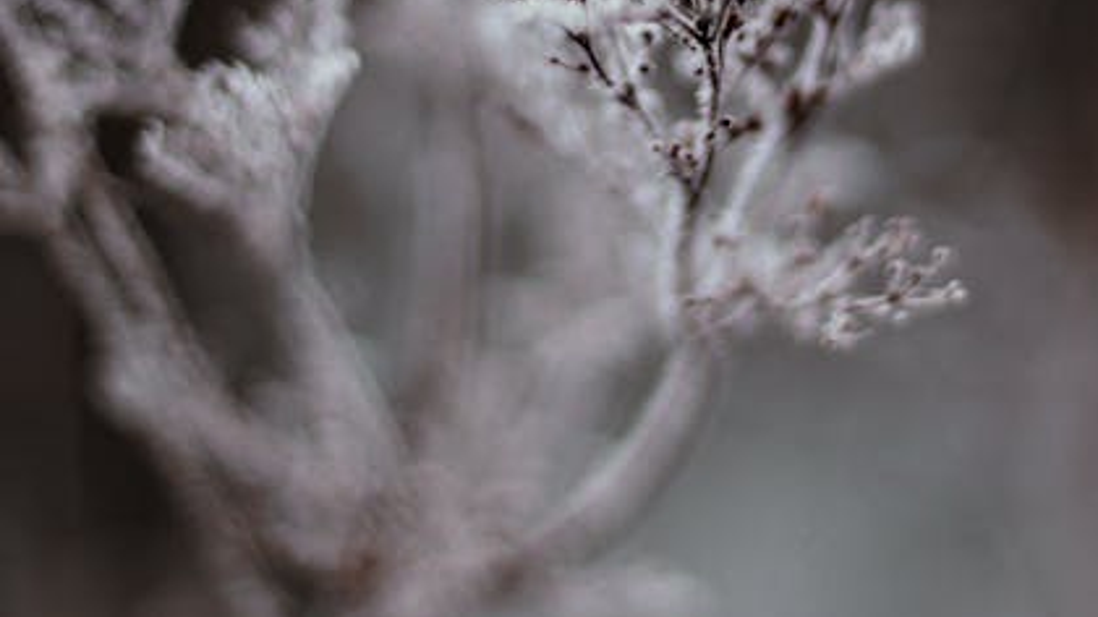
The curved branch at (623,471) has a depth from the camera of 0.186 m.
